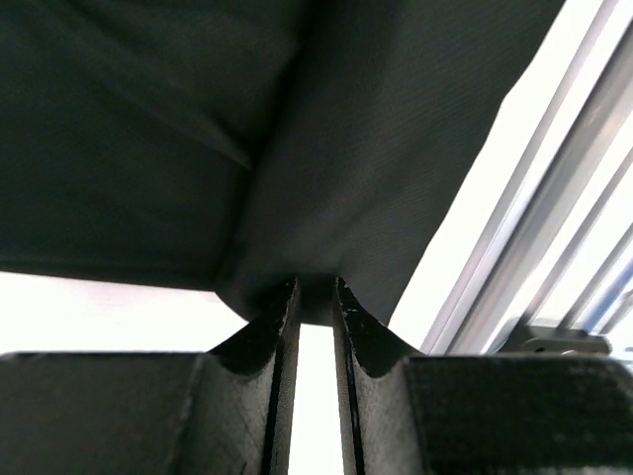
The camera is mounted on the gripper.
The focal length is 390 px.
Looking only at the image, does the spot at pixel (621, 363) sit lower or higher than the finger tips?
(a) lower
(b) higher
a
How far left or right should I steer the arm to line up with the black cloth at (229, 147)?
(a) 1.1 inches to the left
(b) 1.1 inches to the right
a
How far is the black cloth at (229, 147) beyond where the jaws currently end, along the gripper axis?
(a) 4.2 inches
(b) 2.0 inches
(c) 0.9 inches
c
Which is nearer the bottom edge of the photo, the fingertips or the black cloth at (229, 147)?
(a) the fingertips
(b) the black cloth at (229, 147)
a
